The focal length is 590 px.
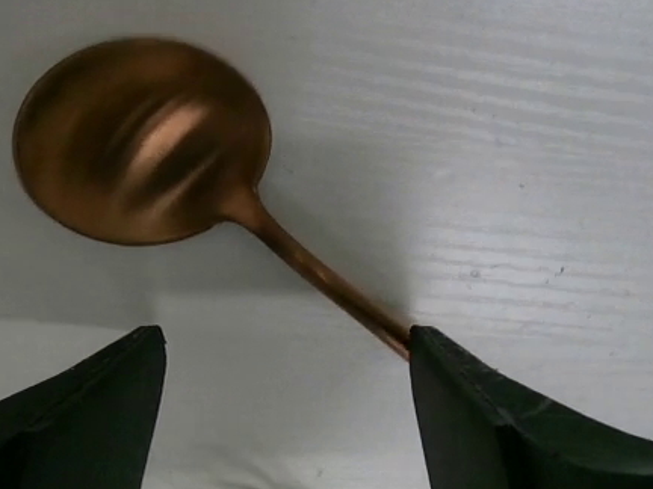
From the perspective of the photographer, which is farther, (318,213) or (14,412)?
(318,213)

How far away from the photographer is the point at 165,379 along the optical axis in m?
0.16

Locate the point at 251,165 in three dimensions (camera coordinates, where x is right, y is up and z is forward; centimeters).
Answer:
(-1.7, 1.7, 13.1)

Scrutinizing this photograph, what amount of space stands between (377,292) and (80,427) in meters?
0.08

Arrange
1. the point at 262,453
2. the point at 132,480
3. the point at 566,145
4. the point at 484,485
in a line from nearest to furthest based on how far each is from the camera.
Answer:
the point at 484,485 → the point at 132,480 → the point at 566,145 → the point at 262,453

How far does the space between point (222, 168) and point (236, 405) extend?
2.86 inches

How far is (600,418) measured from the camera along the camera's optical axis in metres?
0.18

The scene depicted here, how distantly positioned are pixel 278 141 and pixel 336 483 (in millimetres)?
111

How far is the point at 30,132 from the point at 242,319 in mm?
67

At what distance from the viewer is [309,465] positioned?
0.18m

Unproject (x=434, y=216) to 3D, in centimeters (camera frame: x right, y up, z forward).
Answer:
(2.6, 0.7, 14.5)

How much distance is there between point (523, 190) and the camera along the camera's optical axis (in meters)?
0.14

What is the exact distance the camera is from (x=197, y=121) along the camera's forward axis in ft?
0.40

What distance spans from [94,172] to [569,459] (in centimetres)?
10.4

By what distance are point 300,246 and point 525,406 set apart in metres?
0.07

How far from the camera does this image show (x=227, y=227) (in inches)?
5.59

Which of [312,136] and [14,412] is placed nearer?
[14,412]

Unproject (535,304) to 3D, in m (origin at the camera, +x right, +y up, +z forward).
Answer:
(0.055, -0.016, 0.158)

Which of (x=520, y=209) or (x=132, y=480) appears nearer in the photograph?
(x=132, y=480)

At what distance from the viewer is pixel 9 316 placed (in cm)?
14.8

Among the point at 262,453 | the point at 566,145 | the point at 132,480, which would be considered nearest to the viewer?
the point at 132,480

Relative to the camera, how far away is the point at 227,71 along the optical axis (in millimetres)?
124

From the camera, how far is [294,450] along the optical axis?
0.17 m
